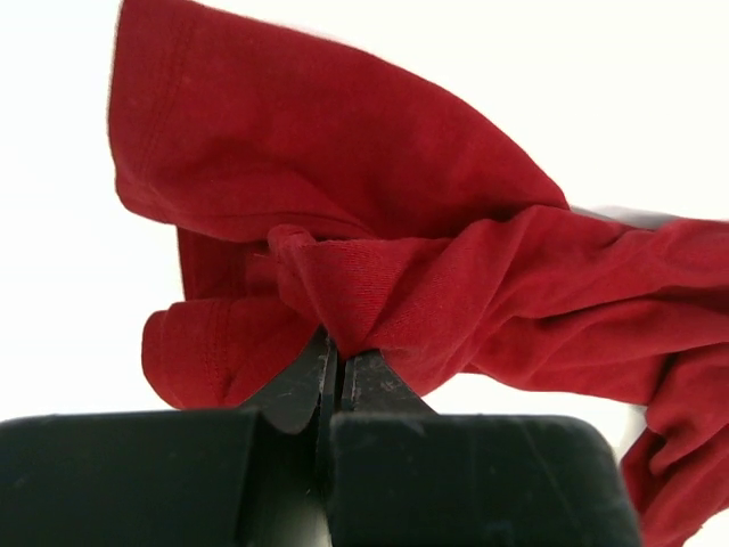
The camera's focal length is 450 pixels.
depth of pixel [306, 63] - 16 centimetres
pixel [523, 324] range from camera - 23 centimetres
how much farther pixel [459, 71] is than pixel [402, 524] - 16 centimetres
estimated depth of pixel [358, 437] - 3 centimetres
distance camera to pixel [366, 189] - 19 centimetres
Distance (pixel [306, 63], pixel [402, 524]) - 16 centimetres
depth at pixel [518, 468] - 3 centimetres
